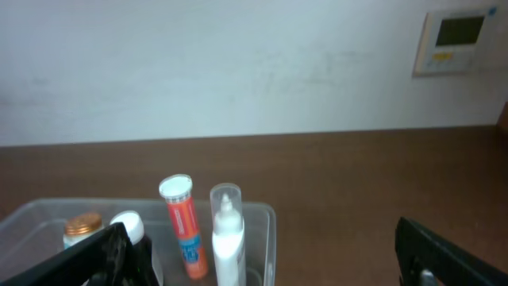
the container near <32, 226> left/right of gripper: left
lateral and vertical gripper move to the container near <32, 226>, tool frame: left by 28cm, then down by 16cm
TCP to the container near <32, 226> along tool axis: 18cm
